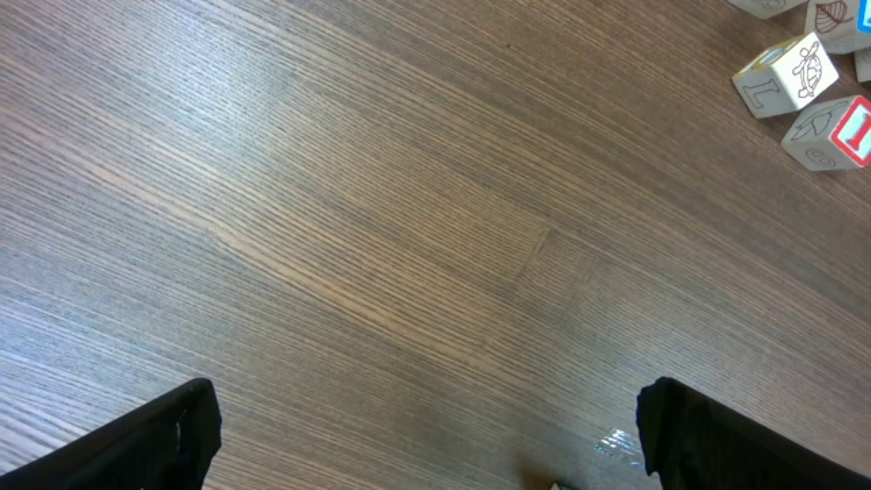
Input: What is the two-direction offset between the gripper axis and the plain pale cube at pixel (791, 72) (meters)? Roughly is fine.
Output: 0.19 meters right, 0.05 meters up
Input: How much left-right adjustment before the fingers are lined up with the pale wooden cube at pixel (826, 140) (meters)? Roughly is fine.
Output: 0.22 meters right
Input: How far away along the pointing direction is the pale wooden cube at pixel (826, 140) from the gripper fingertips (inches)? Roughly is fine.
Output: 7 inches
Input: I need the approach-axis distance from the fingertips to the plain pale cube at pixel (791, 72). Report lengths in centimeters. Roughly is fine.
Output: 18 centimeters
